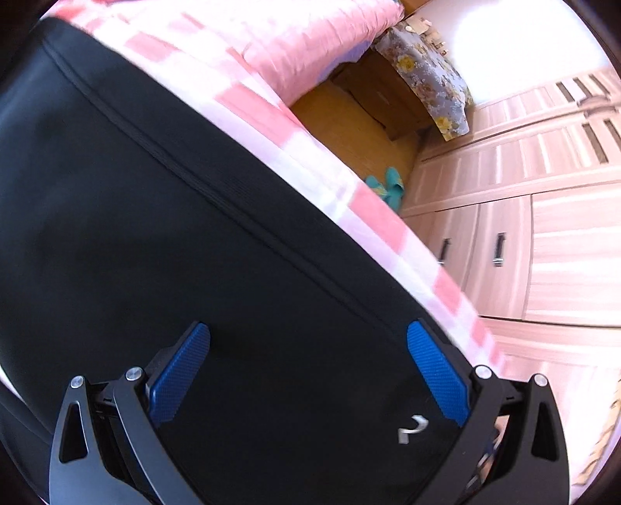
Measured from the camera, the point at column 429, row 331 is 9.4 cm away.
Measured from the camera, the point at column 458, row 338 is 23.6 cm away.
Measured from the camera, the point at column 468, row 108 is 90.6 cm away.
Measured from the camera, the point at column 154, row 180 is 10.7 cm away.
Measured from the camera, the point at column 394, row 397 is 17.3 cm away.
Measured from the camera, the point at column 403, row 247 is 19.0 cm away.
